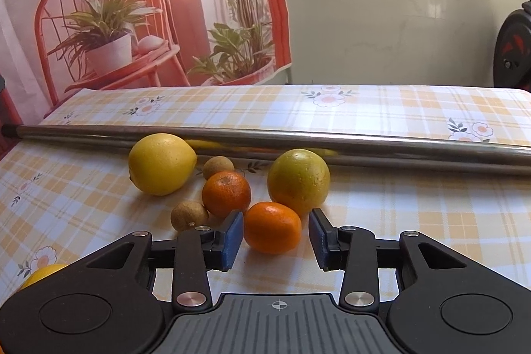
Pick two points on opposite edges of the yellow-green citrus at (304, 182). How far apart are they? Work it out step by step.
Physical span ≈ 4.4 cm
Edge pixels: (272, 164), (327, 195)
Apparent span = √((327 - 272)² + (195 - 164)²) = 63 px
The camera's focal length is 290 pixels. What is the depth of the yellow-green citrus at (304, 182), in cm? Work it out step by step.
Depth = focal length × physical span / apparent span = 290 × 4.4 / 63 = 20.3 cm
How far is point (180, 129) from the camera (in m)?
0.276
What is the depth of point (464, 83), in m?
1.144
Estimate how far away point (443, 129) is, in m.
0.264
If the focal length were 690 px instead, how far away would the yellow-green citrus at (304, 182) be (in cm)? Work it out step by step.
Depth = focal length × physical span / apparent span = 690 × 4.4 / 63 = 48.2 cm
